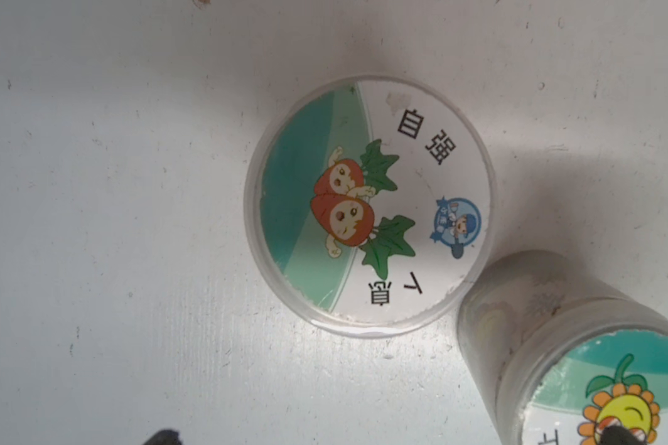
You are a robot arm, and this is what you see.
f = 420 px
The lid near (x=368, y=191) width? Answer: 0.079 metres.
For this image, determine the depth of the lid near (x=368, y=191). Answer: 0.135 metres.
